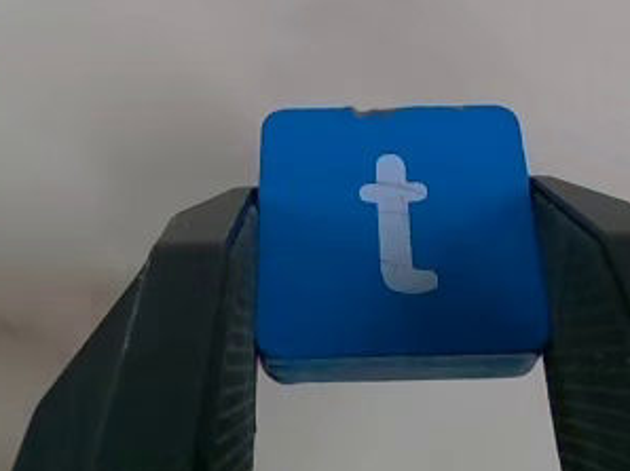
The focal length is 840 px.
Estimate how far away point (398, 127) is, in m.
0.102
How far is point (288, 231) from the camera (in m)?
0.096
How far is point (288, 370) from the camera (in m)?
0.091
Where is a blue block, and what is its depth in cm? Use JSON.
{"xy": [396, 224], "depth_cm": 9.6}
